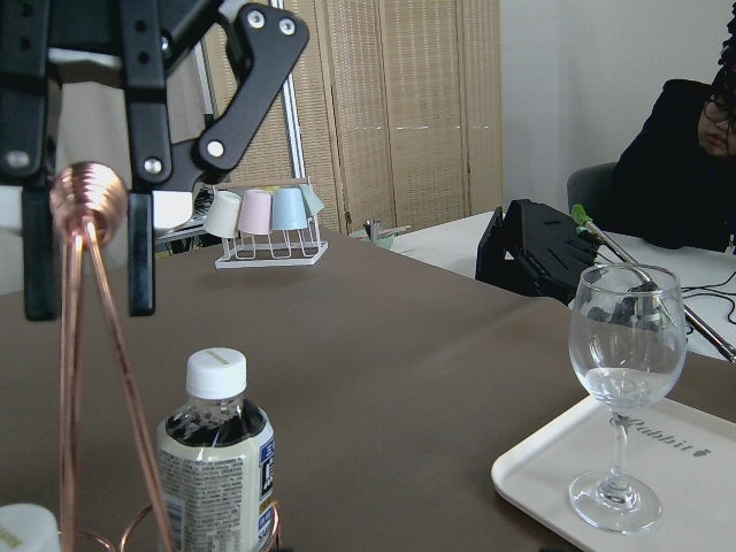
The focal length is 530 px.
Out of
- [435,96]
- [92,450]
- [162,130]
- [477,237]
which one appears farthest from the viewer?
[435,96]

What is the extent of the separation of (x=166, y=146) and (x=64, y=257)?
47 millimetres

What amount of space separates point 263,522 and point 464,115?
2.35m

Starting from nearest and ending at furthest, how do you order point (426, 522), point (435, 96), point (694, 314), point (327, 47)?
point (426, 522) → point (694, 314) → point (327, 47) → point (435, 96)

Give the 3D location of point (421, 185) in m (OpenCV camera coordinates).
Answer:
(0.233, -0.397, 2.381)

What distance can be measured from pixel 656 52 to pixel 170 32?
2804 millimetres

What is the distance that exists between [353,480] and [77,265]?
1.305 feet

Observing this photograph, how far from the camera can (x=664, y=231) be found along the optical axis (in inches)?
53.31

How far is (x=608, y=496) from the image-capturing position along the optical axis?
42.7 centimetres

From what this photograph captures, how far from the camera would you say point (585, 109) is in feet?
9.09

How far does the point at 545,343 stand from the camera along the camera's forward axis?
697 millimetres

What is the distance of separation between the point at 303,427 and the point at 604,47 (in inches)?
106.15

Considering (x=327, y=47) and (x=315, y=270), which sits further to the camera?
(x=327, y=47)

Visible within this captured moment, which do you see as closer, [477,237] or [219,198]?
[219,198]

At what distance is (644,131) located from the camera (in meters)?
1.40

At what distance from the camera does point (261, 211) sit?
110.5 cm

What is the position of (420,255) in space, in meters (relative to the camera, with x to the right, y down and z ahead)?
(0.136, -0.049, 1.422)

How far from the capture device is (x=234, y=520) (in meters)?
0.27

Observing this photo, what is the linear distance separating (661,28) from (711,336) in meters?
2.12

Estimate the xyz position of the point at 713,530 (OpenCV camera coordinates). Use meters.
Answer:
(0.258, 0.192, 0.396)

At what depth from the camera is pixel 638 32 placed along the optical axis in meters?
2.46

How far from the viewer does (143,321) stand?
91.8 centimetres

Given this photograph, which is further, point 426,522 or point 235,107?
point 426,522
